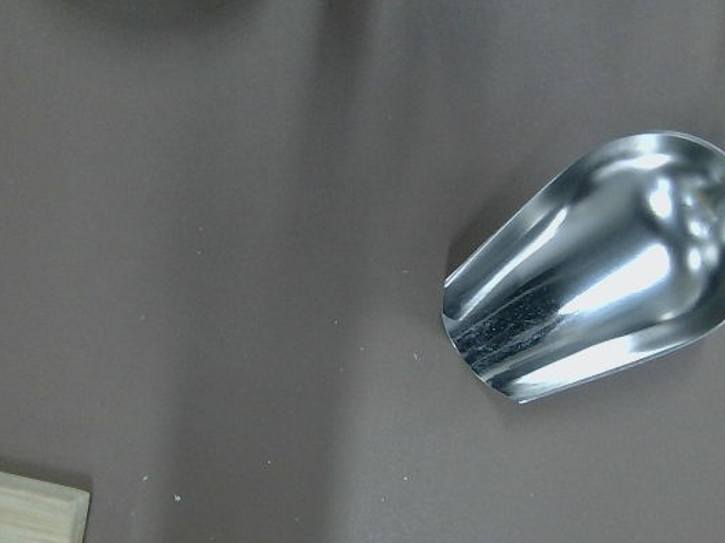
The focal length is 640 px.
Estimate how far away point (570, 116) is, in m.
0.312
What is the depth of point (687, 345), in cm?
31.8
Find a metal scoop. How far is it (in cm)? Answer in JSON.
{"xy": [636, 255], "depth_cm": 29.3}
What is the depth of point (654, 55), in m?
0.310
